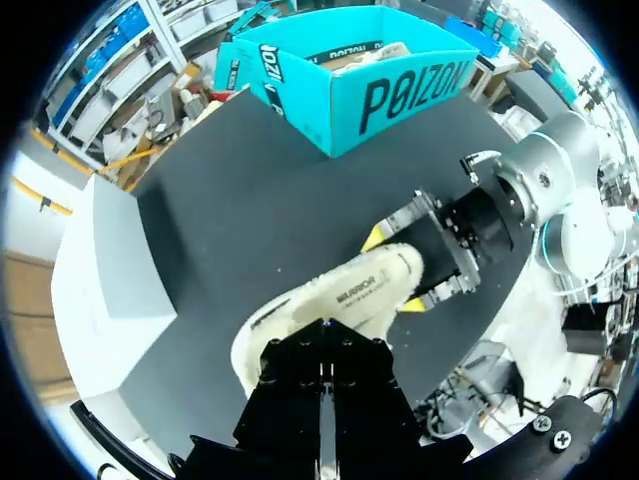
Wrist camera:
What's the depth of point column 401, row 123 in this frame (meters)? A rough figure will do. 0.33 m
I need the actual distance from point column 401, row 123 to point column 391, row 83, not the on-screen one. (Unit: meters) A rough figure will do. 0.13 m
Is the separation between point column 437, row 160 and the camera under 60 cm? yes
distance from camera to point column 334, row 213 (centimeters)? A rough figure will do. 29 cm
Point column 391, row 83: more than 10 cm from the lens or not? yes
